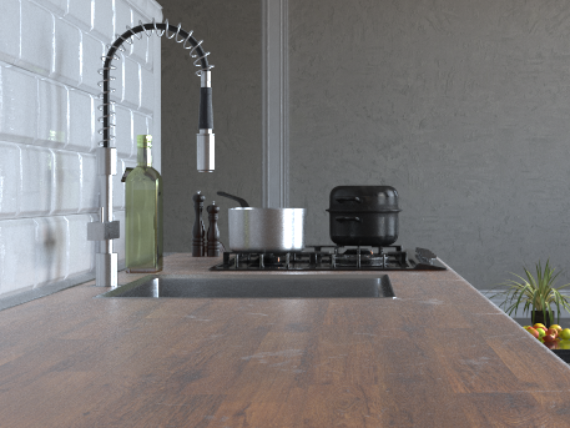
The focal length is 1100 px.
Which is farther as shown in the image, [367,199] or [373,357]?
[367,199]

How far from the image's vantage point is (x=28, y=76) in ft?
5.90

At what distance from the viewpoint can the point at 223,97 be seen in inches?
418

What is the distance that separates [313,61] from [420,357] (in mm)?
7254

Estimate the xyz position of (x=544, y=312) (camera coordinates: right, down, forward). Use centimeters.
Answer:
(129, 49, 542)

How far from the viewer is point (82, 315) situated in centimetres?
149

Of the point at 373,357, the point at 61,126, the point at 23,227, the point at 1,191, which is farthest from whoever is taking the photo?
the point at 61,126

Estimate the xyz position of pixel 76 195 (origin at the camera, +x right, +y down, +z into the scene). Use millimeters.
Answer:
(-389, -36, 2101)

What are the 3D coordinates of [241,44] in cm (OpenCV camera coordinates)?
(-41, -163, 1061)

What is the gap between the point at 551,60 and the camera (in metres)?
8.10

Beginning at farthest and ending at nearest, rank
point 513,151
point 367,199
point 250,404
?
point 513,151
point 367,199
point 250,404

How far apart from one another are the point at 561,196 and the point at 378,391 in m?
7.49

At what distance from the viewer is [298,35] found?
8228 mm

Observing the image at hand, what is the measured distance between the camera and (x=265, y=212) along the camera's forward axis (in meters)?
2.38

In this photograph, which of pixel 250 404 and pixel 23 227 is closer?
pixel 250 404

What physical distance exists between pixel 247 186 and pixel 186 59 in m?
1.35

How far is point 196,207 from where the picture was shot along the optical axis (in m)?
2.82

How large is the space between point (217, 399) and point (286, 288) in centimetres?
130

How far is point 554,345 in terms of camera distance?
5.18m

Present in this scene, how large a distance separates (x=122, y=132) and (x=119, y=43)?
576 mm

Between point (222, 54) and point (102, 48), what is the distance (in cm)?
839

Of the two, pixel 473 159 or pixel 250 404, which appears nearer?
pixel 250 404

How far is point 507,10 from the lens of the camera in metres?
8.12
